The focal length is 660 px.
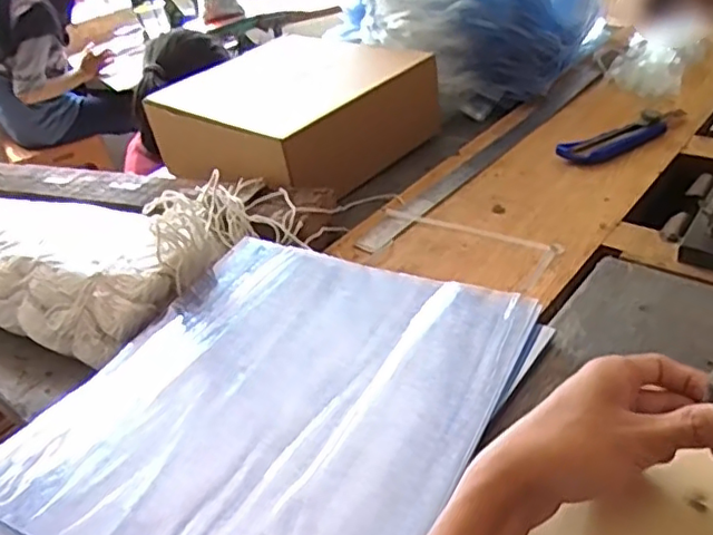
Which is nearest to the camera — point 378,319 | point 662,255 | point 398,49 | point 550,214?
point 378,319

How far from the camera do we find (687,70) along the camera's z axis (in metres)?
0.900

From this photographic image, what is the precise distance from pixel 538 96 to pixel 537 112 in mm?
41

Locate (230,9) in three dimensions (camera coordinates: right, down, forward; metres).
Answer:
(-0.470, -0.958, 2.454)

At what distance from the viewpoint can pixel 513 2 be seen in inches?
33.69

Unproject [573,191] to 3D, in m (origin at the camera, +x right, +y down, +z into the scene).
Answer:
(0.224, -0.079, 0.682)

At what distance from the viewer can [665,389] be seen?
1.206 ft

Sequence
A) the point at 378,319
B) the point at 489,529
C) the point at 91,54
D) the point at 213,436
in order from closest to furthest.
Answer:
1. the point at 489,529
2. the point at 213,436
3. the point at 378,319
4. the point at 91,54

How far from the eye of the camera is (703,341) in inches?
18.62

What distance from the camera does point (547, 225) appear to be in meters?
0.633

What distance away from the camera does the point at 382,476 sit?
386 millimetres

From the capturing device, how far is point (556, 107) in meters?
0.860

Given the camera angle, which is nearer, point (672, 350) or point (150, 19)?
point (672, 350)

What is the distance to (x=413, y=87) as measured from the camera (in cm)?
75.7

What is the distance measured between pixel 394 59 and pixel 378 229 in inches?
13.95

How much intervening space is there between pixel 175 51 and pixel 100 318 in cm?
116.5

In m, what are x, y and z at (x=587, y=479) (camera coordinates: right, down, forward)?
(0.113, 0.104, 0.324)

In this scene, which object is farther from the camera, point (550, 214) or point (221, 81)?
point (221, 81)

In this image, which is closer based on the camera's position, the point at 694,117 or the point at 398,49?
the point at 694,117

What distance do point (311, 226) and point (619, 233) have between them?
0.933 feet

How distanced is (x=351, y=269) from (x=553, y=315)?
170 mm

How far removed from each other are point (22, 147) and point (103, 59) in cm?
41.4

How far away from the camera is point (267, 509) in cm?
37.7
